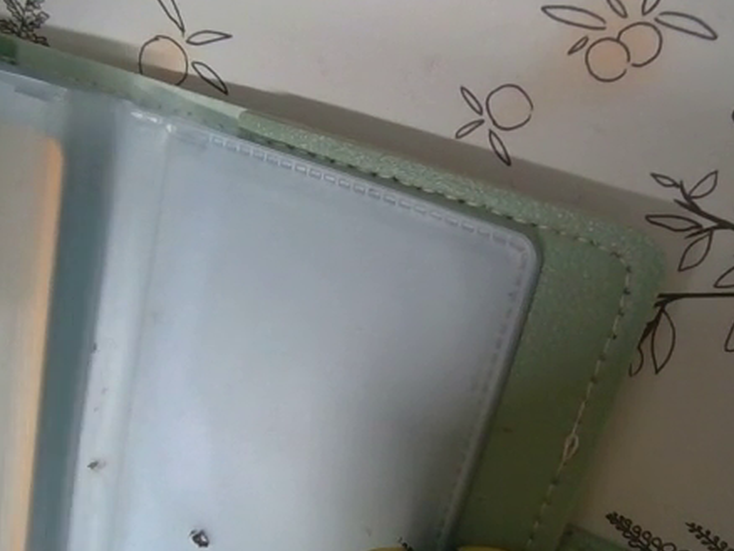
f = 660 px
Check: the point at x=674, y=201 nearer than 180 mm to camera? yes
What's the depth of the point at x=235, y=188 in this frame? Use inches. Maybe 3.7 in.
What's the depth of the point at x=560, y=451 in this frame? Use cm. That's 8.2 cm.
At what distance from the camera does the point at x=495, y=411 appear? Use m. Its depth is about 0.084 m.
